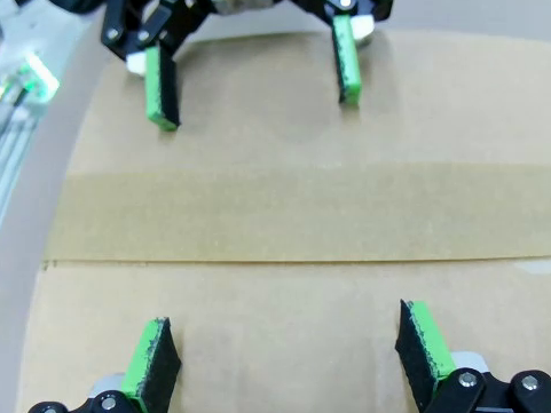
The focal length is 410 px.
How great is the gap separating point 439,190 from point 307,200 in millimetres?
60

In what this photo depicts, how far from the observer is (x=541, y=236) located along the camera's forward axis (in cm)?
16.0

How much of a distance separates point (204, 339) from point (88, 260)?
68 mm

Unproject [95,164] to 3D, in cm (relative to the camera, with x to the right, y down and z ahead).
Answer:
(-9.5, -2.3, 20.7)

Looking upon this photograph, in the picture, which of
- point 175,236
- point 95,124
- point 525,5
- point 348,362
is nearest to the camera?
point 348,362

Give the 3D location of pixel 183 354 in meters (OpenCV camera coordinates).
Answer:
(-0.036, 0.058, 0.155)

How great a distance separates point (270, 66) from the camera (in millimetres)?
227

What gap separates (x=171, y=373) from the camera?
0.14m

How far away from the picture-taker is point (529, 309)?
14.6 cm

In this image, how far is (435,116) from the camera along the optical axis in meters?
0.20

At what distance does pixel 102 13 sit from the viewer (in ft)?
1.52

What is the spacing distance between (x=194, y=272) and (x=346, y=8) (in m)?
0.14

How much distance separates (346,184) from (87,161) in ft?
0.44

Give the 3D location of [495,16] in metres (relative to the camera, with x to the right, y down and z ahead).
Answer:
(0.242, -0.212, 0.385)

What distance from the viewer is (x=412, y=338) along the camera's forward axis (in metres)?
0.13

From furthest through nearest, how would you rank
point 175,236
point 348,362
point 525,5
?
point 525,5 > point 175,236 > point 348,362

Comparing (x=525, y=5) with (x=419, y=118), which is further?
(x=525, y=5)

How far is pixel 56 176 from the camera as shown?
1.132 ft

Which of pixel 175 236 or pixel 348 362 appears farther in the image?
pixel 175 236

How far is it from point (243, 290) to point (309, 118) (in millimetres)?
92

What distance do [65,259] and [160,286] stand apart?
0.174 feet

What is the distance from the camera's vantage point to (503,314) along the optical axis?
0.15m

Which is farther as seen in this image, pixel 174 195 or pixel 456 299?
pixel 174 195
